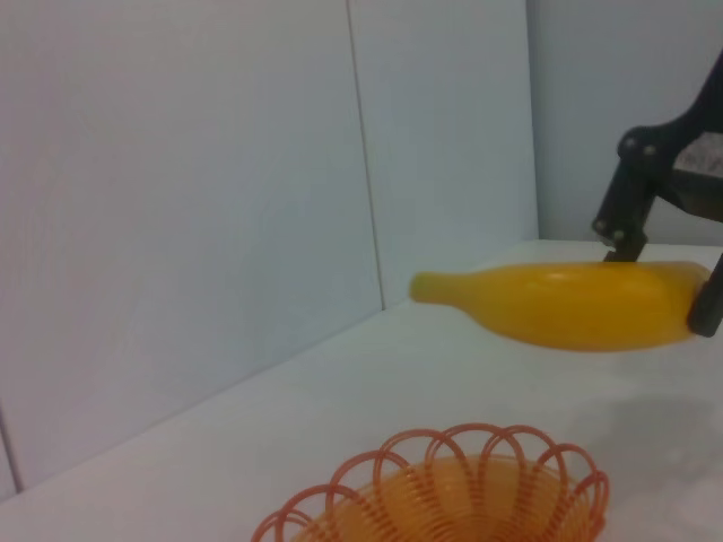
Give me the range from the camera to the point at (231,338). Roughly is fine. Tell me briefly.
Somewhere near 56 cm.
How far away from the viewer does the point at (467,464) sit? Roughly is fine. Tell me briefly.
Its depth is about 35 cm.
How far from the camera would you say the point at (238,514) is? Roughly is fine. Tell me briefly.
Depth: 39 cm.
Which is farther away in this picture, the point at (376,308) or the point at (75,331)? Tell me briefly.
The point at (376,308) is the more distant one.
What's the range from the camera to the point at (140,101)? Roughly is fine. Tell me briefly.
48 cm, roughly.
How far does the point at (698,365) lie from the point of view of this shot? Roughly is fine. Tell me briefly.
51 cm or so.
